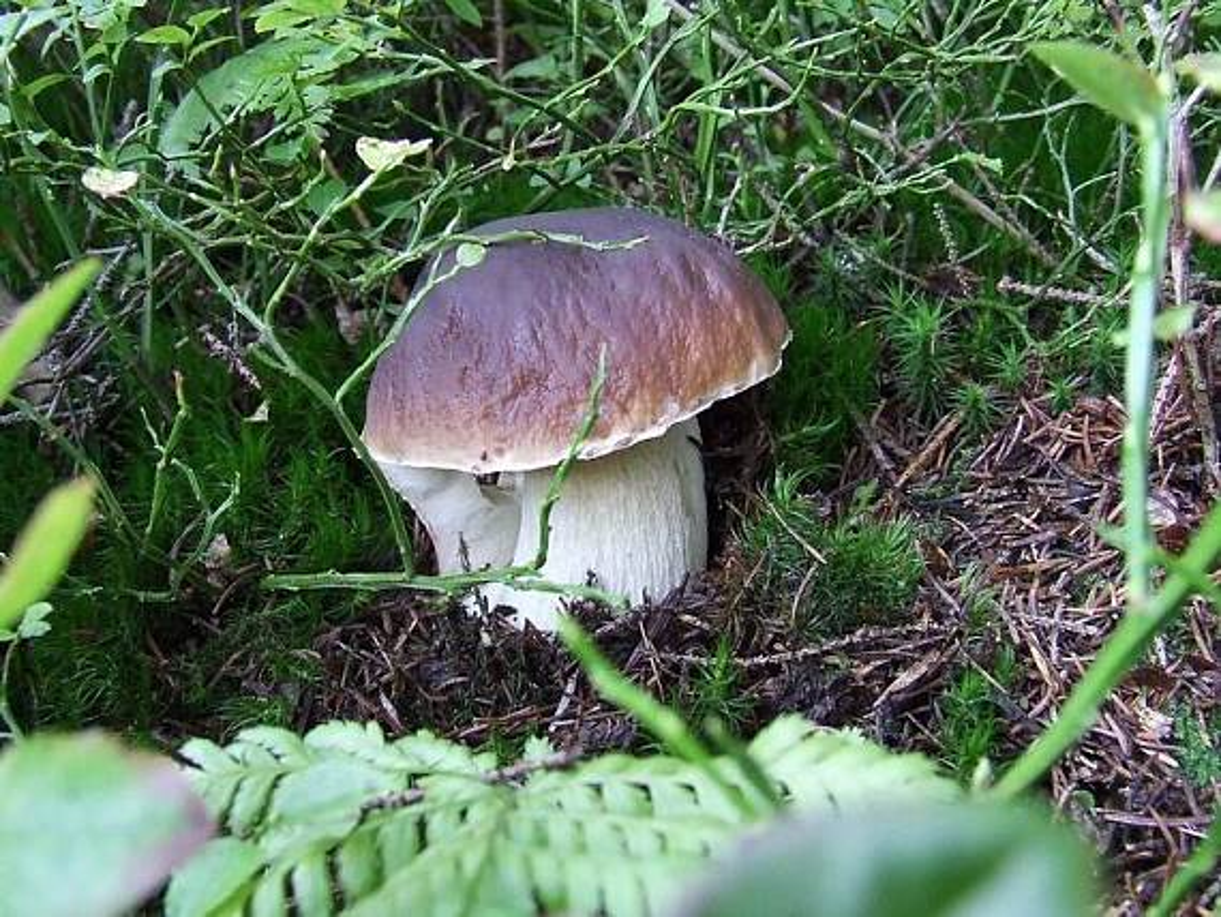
### Would you mind estimating how wide the mushroom at (536, 397) is, in inches? A rough figure will do. Reply in plain English.
Best guess: 5 inches.

### Which is at less depth: the green plant stem at (1144, 358) or the mushroom at (536, 397)? Reply in plain English.
The green plant stem is closest.

